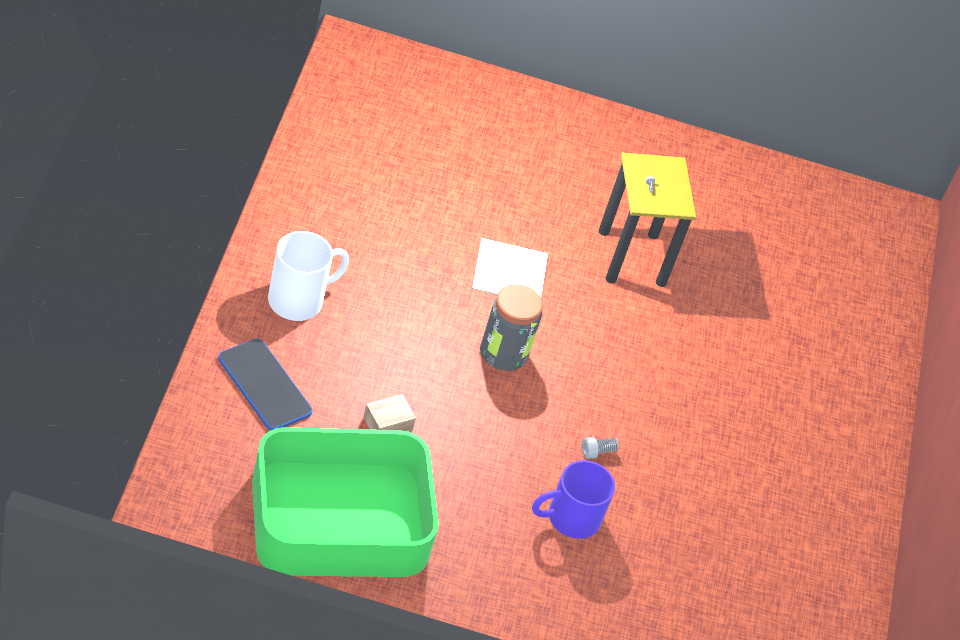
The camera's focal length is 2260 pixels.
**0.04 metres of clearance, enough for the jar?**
no

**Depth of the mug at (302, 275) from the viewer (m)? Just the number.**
3.21

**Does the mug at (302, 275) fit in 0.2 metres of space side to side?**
yes

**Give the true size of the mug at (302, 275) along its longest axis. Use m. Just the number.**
0.13

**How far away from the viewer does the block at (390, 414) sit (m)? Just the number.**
3.17

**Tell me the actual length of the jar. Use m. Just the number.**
0.13

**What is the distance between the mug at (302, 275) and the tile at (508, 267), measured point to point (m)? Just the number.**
0.37

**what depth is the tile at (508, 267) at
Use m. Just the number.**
3.44

